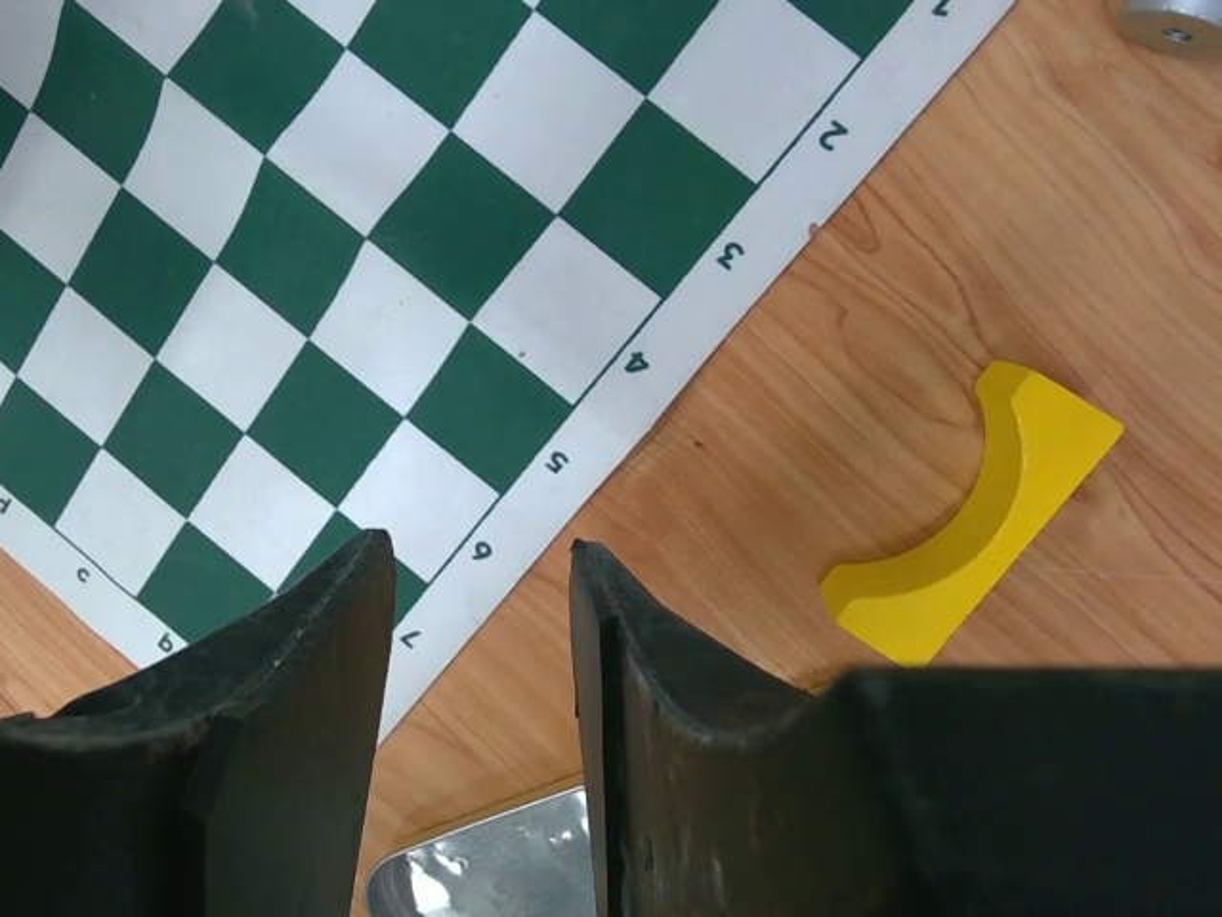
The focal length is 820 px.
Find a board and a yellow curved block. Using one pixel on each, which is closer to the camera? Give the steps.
Board: at (252, 276), depth ≈ 24.2 cm
Yellow curved block: at (904, 600), depth ≈ 20.0 cm
Compare the depths: 20.0 < 24.2
Closer: yellow curved block
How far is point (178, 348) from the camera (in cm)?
25.2
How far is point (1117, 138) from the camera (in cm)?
19.1
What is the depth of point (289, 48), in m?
0.23
